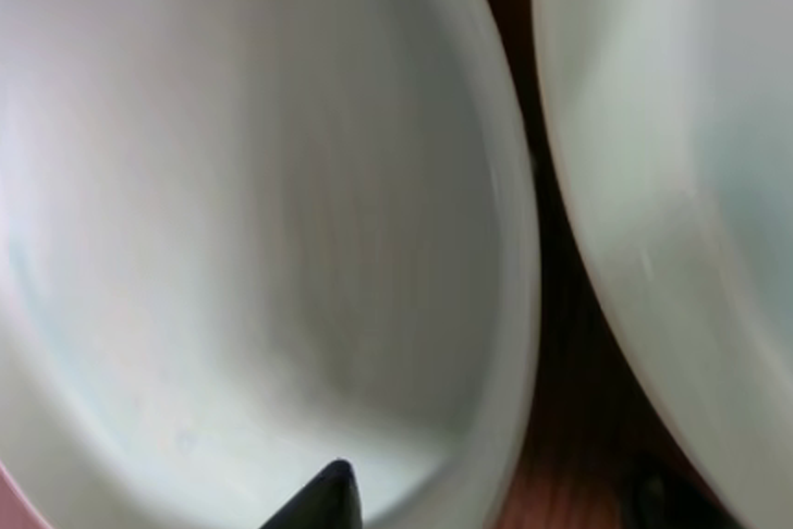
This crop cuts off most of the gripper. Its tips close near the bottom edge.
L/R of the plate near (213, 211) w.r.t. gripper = left
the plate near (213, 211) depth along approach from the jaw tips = 5.8 centimeters
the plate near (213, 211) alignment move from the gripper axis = left 6.0 centimeters and up 3.0 centimeters
